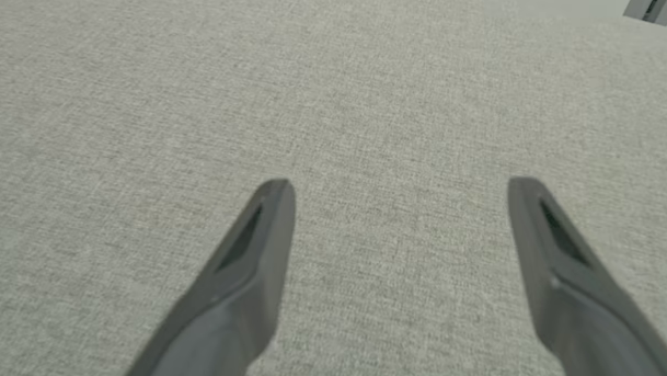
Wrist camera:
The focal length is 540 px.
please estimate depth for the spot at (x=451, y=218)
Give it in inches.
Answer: 8.0 in
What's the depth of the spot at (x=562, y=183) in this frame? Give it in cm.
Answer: 22.2 cm
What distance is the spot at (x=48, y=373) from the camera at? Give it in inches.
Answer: 6.3 in
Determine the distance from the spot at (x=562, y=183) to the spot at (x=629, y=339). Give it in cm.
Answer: 16.8 cm
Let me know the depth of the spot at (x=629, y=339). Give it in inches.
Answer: 2.6 in
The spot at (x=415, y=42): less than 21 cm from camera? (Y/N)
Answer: N
